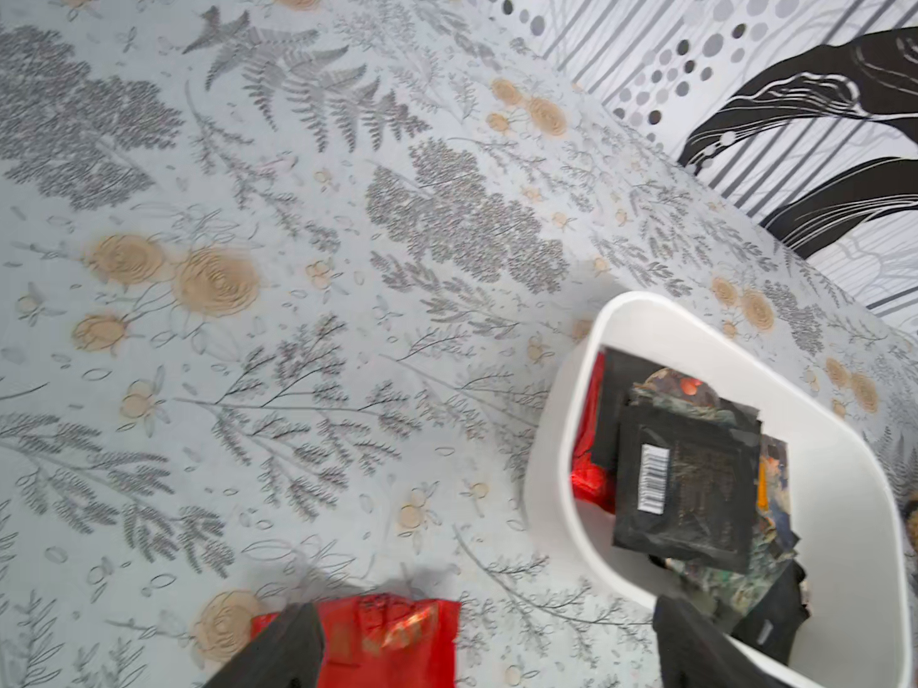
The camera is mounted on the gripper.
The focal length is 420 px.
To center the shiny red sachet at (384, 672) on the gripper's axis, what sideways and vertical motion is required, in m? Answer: left 0.04 m, down 0.10 m
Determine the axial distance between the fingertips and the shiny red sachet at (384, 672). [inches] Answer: roughly 2 in
